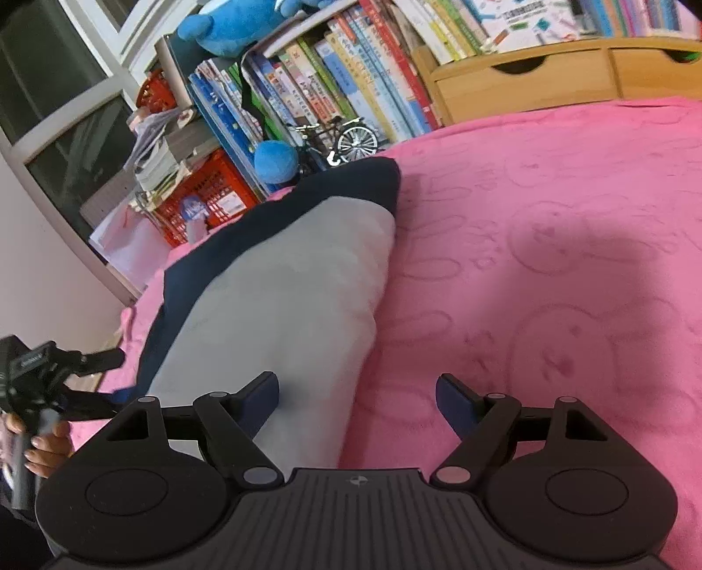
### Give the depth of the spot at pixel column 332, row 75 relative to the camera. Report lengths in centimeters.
42.7cm

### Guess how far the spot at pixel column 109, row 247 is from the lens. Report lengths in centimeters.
61.9cm

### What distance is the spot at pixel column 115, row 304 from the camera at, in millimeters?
632mm

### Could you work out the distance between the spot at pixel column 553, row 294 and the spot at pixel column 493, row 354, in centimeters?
5.1cm

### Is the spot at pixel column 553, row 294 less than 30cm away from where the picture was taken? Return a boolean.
True

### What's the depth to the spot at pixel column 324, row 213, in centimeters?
24.0cm

